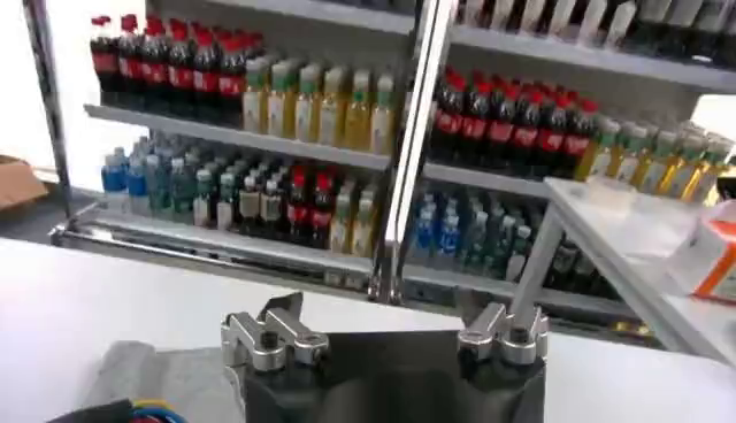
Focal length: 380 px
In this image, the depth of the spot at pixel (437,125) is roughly 104.9 centimeters.
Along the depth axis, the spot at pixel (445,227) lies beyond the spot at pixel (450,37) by 27.5 centimeters.
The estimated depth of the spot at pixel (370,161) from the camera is 107.9 centimeters.
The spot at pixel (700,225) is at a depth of 51.5 centimeters.
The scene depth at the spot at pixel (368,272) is 117.3 centimeters.
